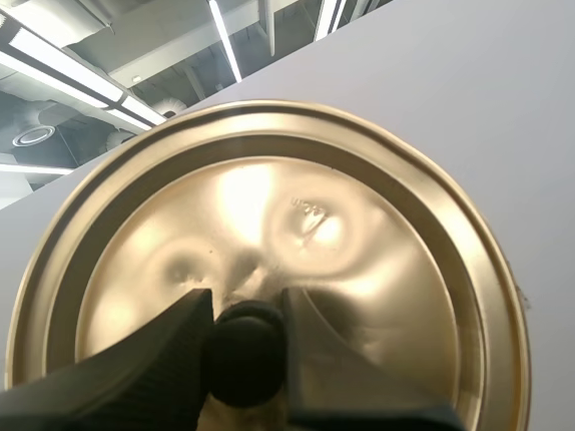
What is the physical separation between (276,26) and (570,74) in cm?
185.5

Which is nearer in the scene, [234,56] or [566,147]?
[566,147]

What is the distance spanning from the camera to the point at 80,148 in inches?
66.74

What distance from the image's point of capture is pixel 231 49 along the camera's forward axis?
77.73 inches

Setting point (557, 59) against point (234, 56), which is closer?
point (557, 59)

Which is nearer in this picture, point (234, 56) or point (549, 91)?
point (549, 91)

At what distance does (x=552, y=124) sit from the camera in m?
0.331

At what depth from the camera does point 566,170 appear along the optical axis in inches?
12.63

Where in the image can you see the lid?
(263, 222)

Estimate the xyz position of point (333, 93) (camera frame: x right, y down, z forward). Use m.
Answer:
(0.040, -0.107, 0.342)

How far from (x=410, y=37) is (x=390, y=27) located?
21mm

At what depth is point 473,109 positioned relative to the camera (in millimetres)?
338

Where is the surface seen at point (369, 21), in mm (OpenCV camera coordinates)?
(77, -183, 362)

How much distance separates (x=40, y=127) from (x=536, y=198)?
1818 mm

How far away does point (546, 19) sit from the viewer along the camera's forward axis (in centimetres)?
35.2

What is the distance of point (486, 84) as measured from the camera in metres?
0.342

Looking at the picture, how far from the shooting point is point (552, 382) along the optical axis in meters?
0.280

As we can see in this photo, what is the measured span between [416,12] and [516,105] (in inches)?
4.99
